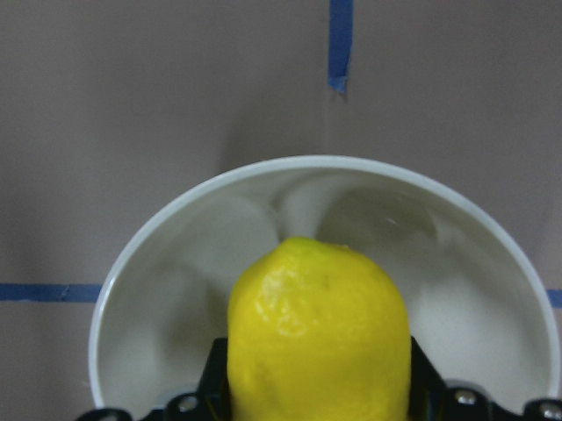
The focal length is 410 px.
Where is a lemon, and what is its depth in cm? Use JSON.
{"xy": [319, 332], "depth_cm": 13.0}
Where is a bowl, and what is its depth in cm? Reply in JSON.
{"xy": [480, 311], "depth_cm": 17.7}
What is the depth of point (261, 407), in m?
0.128
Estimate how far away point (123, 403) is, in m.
0.146
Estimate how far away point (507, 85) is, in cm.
17.2
